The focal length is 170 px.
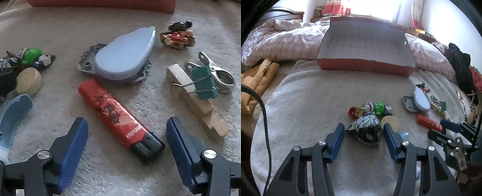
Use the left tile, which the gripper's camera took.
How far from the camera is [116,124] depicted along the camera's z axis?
12.1 cm

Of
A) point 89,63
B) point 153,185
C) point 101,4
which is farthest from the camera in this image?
point 101,4

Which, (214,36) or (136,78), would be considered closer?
(136,78)

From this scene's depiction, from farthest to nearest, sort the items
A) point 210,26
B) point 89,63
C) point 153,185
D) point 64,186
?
point 210,26 → point 89,63 → point 153,185 → point 64,186

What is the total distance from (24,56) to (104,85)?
0.097 meters

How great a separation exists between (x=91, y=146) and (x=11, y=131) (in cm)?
7.5

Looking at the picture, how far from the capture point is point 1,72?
0.146 m

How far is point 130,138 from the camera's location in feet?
0.375

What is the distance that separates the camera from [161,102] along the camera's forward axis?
0.139 metres

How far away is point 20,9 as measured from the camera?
0.927 ft

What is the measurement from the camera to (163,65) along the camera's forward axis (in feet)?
0.534

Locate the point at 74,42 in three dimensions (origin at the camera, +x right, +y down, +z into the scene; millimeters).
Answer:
(-56, -66, 197)

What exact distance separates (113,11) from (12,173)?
235 mm

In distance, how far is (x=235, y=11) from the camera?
0.684ft

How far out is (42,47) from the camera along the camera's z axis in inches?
7.86

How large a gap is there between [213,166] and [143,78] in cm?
10.1

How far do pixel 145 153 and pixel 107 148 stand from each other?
0.093ft

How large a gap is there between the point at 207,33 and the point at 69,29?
0.601 feet

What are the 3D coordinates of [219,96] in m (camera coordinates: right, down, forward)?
(0.086, 0.001, 0.136)

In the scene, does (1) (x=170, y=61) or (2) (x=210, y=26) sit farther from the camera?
(2) (x=210, y=26)

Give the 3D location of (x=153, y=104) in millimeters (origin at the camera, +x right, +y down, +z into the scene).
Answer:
(27, 5, 139)

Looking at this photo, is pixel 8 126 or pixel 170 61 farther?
pixel 170 61

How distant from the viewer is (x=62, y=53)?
18.8cm
